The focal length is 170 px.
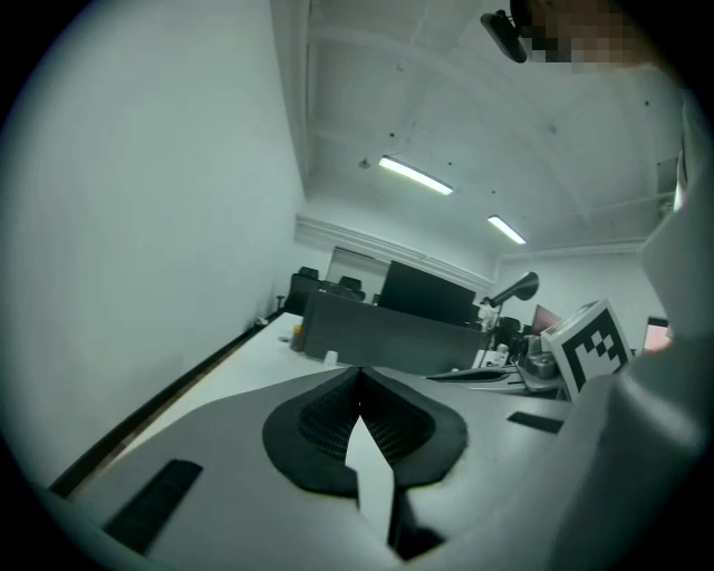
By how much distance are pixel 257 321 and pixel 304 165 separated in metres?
2.797

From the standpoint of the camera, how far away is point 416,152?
2254 millimetres

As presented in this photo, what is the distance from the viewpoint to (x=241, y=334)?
184.4 centimetres

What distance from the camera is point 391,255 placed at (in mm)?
3580

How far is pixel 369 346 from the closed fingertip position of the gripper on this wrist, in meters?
0.521

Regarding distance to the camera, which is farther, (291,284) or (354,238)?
(354,238)

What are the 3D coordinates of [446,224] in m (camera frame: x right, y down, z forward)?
(2.100, -1.410, 3.621)

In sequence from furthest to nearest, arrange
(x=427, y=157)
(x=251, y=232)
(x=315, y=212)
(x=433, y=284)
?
(x=315, y=212), (x=427, y=157), (x=251, y=232), (x=433, y=284)

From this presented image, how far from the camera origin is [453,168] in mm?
2309

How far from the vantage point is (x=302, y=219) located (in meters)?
3.023

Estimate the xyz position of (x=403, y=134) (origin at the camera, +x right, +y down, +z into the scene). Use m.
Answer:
(0.677, -2.271, 2.007)

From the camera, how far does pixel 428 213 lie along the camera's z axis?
355.2 cm

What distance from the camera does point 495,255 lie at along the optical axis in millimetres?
3860

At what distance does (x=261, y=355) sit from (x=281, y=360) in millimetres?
71

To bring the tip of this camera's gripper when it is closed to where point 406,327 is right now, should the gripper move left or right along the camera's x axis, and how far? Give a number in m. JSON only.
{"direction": "right", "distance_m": 0.177}

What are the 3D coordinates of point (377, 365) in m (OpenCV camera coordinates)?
(0.073, 0.314, 0.606)

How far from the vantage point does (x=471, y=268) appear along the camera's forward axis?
374.3 centimetres

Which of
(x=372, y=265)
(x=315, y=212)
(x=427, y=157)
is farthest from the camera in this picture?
(x=372, y=265)

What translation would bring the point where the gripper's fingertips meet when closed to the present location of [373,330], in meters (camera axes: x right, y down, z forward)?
(0.045, 0.118, 0.488)

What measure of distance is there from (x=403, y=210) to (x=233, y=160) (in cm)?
328.5

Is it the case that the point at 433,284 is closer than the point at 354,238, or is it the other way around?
the point at 433,284

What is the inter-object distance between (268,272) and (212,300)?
1247 mm

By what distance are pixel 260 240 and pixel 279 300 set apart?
95.9cm

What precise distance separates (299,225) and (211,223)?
2.556 meters

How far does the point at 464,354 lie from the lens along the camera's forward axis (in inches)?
26.98

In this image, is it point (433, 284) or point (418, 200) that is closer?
point (433, 284)

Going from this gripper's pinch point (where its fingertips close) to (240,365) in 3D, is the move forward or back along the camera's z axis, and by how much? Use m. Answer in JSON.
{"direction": "forward", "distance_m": 0.282}
